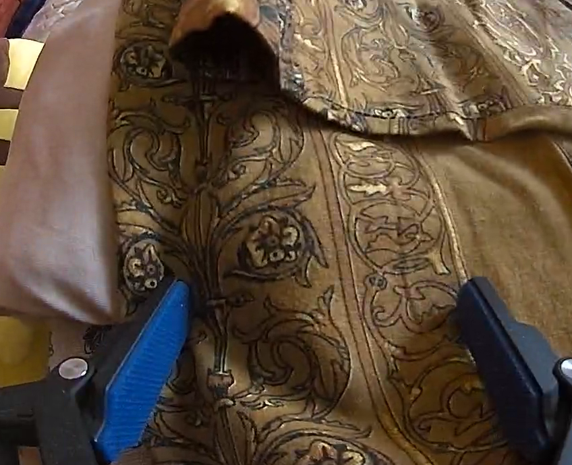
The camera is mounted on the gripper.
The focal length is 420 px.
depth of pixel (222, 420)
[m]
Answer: 0.09m
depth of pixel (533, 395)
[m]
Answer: 0.06m
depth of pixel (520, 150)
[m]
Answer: 0.13m
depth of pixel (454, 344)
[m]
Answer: 0.10m
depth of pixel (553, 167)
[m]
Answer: 0.13m
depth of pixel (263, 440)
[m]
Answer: 0.09m
